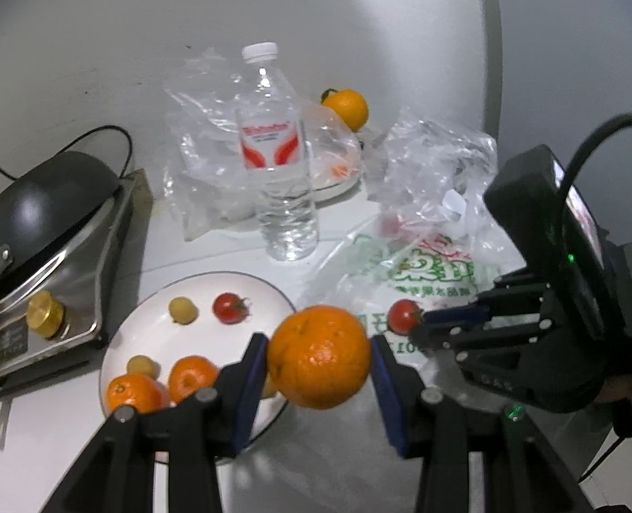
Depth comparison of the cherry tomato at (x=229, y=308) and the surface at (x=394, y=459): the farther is the cherry tomato at (x=229, y=308).
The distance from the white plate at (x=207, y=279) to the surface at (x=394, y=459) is 22 centimeters.
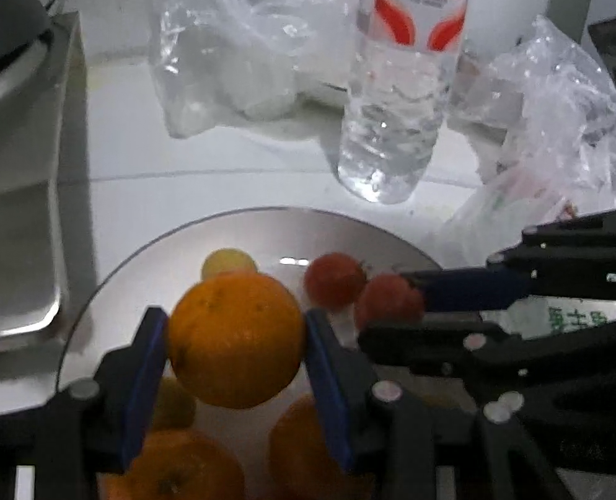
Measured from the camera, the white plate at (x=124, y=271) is 15 centimeters away.
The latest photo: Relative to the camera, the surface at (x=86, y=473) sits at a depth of 5 centimeters.
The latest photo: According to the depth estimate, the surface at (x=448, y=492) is 12 centimeters from the camera.
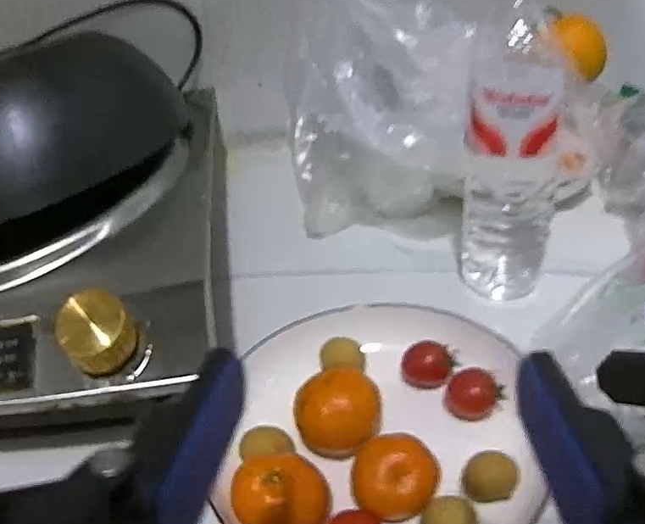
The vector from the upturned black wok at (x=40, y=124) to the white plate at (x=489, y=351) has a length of 34 centimeters.
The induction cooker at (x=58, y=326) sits 23 centimeters from the camera.
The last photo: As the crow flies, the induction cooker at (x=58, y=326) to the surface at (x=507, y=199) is 27 centimeters.
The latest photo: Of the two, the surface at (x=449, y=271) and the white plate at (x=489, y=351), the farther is the surface at (x=449, y=271).
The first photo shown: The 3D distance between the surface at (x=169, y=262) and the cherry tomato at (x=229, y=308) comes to 17 centimeters.
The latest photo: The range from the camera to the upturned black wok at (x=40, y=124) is 33 centimeters.
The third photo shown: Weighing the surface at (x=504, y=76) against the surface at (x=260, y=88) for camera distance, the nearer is the surface at (x=504, y=76).
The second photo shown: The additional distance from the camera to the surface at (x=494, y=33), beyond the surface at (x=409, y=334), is 52 centimeters.
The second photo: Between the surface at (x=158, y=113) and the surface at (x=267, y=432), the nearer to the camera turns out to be the surface at (x=267, y=432).
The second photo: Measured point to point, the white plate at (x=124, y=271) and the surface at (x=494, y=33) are 84 centimeters apart.
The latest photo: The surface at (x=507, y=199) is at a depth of 31 centimeters.
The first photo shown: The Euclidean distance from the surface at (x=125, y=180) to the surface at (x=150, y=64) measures 24 centimeters.
